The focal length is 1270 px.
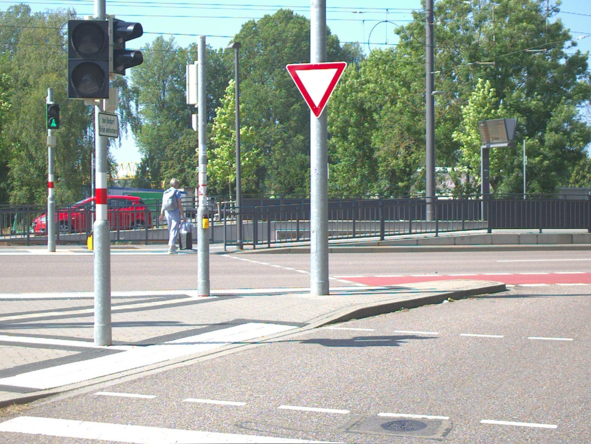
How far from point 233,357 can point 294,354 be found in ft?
2.03

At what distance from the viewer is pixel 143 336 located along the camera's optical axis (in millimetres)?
12972

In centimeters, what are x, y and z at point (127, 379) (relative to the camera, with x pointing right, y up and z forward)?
(-135, -126, 1017)

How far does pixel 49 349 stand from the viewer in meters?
11.9

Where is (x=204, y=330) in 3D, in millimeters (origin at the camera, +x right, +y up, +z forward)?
(-983, -1158, 13604)

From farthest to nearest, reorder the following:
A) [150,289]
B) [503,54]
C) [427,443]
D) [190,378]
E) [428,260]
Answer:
[503,54] > [428,260] > [150,289] > [190,378] > [427,443]

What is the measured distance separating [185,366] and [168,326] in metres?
2.84

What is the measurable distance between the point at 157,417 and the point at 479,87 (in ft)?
237

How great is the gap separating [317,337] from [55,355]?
296cm

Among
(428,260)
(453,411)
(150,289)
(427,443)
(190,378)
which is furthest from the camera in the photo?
(428,260)

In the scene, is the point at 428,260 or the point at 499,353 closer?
the point at 499,353

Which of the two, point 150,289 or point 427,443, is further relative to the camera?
point 150,289

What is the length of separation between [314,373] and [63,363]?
2215 mm

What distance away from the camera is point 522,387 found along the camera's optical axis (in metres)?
10.0

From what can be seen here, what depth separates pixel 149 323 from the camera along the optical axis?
46.3 feet

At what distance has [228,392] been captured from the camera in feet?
31.4

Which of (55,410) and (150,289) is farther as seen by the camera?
(150,289)

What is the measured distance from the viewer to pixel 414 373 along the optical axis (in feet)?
35.3

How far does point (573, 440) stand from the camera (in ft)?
26.6

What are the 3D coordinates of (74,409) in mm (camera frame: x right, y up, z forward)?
(-1528, -1283, 8702)

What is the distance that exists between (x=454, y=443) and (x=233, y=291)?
32.8 ft

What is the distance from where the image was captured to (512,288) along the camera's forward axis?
19.0 m

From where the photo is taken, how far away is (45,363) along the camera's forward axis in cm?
1098
